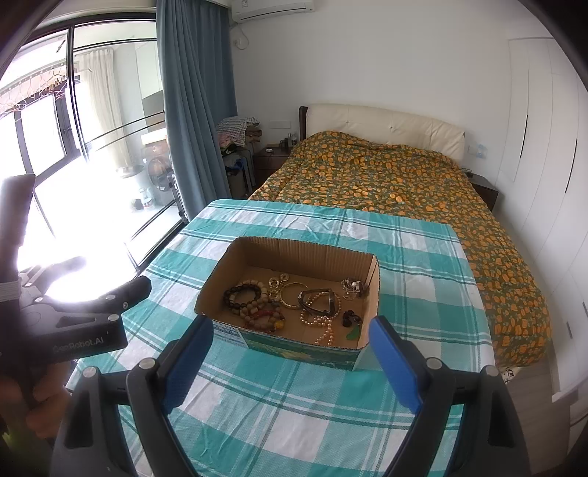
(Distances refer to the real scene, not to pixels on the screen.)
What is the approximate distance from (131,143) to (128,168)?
35.1cm

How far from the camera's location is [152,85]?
168.2 centimetres

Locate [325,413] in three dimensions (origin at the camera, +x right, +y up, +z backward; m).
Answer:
(0.054, -0.241, -0.276)

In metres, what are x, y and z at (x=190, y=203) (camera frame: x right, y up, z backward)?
(-0.854, 0.439, -1.782)

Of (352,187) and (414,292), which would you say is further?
(352,187)

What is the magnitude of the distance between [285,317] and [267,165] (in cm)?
222.9

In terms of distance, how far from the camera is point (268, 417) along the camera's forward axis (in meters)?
0.276

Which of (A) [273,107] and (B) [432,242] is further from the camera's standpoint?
(A) [273,107]

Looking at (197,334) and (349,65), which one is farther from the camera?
(349,65)

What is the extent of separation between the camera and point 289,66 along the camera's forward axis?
173.0 cm

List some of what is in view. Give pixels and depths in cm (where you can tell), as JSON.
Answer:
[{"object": "pearl strand", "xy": [322, 323]}, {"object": "bed", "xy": [386, 172], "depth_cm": 163.1}, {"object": "open cardboard box", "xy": [217, 279], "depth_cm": 41.7}, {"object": "gold bangle", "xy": [294, 299]}, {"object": "dark band", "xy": [319, 301]}]

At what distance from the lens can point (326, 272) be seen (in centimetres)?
46.4

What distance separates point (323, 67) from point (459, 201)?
1761 millimetres

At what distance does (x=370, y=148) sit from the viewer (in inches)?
70.23

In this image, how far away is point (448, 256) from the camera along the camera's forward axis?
19.78 inches

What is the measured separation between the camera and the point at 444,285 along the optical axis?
1.423 ft

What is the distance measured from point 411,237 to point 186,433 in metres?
0.690

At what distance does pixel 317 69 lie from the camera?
66.25 inches
